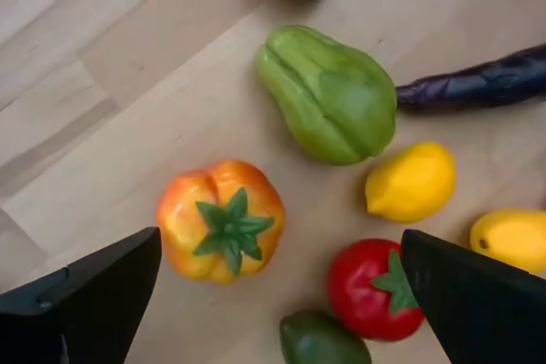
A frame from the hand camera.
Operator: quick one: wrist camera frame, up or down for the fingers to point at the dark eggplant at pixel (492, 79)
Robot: up
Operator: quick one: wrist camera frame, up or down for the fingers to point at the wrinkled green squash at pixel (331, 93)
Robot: up
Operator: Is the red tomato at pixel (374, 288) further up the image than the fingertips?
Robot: no
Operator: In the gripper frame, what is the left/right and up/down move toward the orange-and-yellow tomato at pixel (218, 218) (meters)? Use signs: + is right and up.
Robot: [-0.022, -0.023]
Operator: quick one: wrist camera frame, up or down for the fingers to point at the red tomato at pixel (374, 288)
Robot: down
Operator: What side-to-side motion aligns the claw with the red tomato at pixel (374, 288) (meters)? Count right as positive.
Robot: 0.076
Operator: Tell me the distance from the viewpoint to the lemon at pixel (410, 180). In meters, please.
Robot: 0.218
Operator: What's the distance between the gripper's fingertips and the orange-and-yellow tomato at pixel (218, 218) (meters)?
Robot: 0.074
